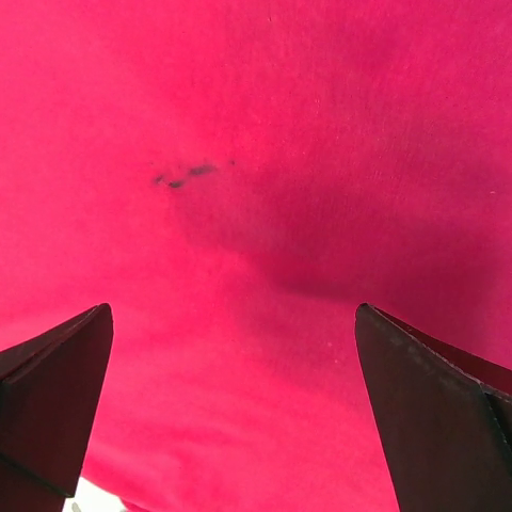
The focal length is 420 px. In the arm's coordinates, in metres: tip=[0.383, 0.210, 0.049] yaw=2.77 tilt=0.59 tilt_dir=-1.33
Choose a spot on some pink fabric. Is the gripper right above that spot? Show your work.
Pink fabric: pixel (383, 138)
Spot straight below the gripper: (263, 273)
Offset right in the image: about 0.042 m
Offset up in the image: about 0.058 m
Image right, in the arm's axes = (cos(yaw), sin(yaw)) = (cos(2.77), sin(2.77)) = (-0.932, 0.363)
Image up, in the arm's axes = (-sin(yaw), cos(yaw)) = (-0.363, -0.932)
Move = offset right * image right + offset up * image up = 0.042 * (-0.932, 0.363) + 0.058 * (-0.363, -0.932) = (-0.060, -0.039) m
New position = tip + move = (0.383, 0.210) + (-0.060, -0.039) = (0.323, 0.171) m
Distance to move = sqrt((-0.060)^2 + (-0.039)^2) = 0.072 m
Lined up (within 0.02 m)? 0.072 >= 0.02, so no
